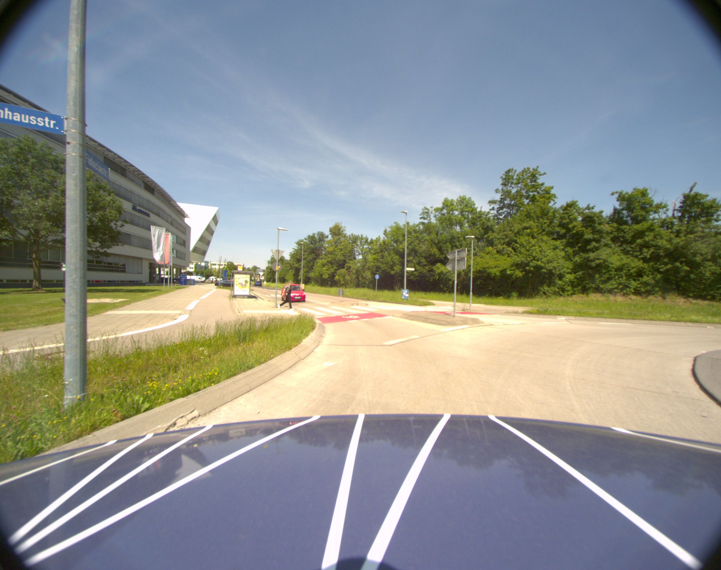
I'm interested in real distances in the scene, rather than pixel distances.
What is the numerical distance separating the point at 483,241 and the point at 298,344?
31.2m

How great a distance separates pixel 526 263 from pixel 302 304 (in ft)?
68.4

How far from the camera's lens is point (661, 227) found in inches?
844

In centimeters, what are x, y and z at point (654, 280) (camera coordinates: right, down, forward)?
(2392, -56, 2069)

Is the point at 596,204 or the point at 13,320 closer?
the point at 13,320

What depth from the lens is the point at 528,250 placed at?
2427 cm

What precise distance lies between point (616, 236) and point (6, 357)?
118ft

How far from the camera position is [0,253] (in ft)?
78.4

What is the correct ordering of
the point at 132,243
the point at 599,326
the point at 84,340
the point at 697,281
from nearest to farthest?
1. the point at 84,340
2. the point at 599,326
3. the point at 697,281
4. the point at 132,243

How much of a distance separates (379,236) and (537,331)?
143 feet

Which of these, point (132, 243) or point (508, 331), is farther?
point (132, 243)

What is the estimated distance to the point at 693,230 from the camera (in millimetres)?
19668

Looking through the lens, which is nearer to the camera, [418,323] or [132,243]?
[418,323]

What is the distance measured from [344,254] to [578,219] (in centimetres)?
4063

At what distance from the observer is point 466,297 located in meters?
25.5

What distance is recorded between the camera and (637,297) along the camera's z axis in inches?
823

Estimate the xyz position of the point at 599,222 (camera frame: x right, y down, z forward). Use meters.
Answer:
(21.14, -5.78, 22.55)

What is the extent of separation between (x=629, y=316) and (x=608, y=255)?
1100 centimetres

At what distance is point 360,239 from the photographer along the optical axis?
60.0 m

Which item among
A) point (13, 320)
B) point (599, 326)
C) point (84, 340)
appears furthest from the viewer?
point (599, 326)

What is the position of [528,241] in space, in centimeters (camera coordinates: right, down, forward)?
(1618, -449, 2465)

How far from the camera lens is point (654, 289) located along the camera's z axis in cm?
2072

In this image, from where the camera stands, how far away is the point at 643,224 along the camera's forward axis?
21.3 metres
